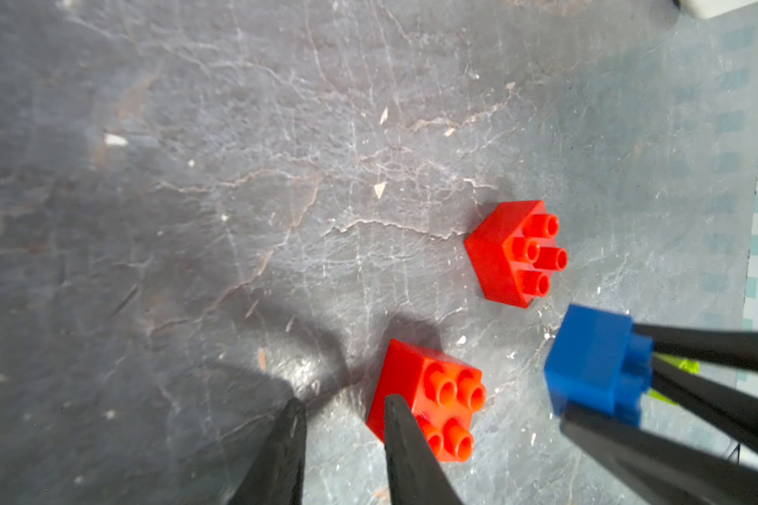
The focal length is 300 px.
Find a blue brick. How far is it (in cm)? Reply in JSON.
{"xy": [598, 372], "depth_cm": 10.5}
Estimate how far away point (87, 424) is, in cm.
7.1
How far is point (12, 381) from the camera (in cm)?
6.4
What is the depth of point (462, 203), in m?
0.129
